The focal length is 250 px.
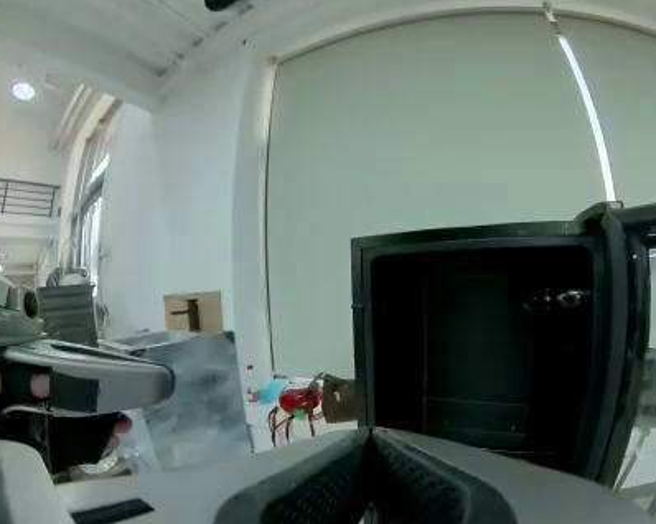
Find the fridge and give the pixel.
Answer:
(483, 355)

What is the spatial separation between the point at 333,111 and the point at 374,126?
29.3 centimetres

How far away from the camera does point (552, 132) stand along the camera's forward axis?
0.827 meters

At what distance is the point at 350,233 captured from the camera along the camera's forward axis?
127.7 centimetres

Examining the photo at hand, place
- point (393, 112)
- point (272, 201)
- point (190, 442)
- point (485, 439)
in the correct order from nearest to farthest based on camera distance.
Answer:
point (485, 439) < point (190, 442) < point (393, 112) < point (272, 201)

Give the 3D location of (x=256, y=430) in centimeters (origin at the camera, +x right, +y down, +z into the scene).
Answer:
(-44.9, 93.3, 121.9)

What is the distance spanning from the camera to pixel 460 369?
52.9 cm

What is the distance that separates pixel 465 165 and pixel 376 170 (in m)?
0.428

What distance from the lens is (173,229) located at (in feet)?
5.321

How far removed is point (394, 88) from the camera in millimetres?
1219

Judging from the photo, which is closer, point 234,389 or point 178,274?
point 234,389

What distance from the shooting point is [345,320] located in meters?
1.263

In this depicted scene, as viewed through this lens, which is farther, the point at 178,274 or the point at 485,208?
the point at 178,274

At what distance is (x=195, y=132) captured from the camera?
1639 millimetres

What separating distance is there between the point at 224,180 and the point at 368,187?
80.7 cm

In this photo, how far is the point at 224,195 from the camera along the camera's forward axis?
1408 millimetres

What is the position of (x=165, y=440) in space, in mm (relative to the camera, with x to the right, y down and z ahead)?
(-723, 696, 814)

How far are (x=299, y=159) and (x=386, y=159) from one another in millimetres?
527
